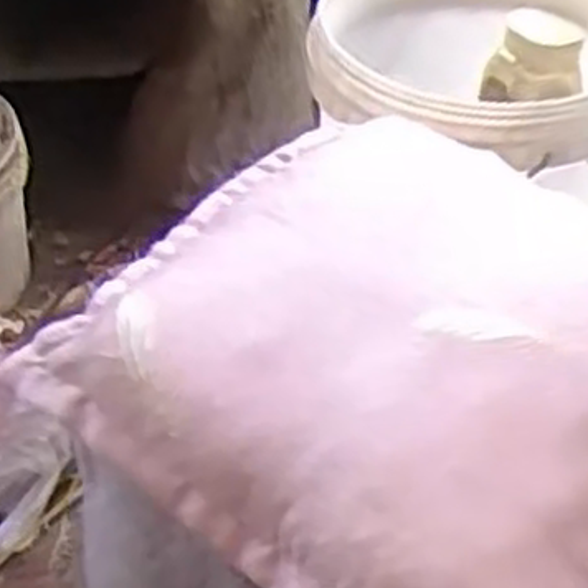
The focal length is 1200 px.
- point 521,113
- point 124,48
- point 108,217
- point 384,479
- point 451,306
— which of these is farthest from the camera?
point 108,217

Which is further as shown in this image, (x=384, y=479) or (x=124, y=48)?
(x=124, y=48)

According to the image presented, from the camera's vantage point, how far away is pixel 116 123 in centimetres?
135.4

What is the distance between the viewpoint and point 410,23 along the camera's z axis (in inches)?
49.98

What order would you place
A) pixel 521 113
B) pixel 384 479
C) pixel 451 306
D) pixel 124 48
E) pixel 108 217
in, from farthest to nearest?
pixel 108 217 → pixel 124 48 → pixel 521 113 → pixel 451 306 → pixel 384 479

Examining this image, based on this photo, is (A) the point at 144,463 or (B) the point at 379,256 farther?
(B) the point at 379,256

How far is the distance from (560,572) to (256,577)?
0.590 feet

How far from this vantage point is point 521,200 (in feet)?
3.082

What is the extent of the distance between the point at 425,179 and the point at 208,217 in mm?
163

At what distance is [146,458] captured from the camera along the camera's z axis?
739mm

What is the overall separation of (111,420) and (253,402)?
9.4cm

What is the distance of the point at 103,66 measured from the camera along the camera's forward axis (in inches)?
51.36

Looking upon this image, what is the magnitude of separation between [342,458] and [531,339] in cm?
15.9

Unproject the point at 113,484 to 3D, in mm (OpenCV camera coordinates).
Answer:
(-123, 130, 805)

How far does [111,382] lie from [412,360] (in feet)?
0.621

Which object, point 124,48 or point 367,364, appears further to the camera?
point 124,48

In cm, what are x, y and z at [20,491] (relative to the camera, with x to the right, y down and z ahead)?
(-24.9, 17.9, 107.0)

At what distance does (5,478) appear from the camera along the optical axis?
1076 mm

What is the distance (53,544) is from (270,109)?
582 millimetres

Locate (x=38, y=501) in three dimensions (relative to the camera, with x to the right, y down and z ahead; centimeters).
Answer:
(-22.7, 18.3, 104.5)

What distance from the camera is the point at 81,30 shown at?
128.2cm

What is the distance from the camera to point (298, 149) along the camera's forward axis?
0.940 meters

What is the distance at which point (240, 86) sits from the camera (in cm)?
138.8
